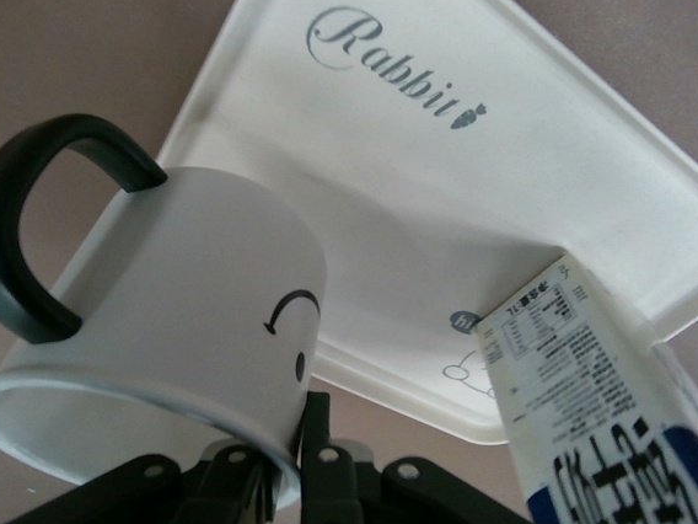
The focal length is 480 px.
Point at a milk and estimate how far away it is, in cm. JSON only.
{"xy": [590, 422], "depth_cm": 19.1}
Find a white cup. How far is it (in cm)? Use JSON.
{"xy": [172, 313], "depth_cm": 12.4}
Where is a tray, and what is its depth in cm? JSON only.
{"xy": [419, 178], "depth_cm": 23.8}
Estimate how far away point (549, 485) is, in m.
0.19
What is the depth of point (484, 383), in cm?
32.5
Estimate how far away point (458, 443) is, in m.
0.36
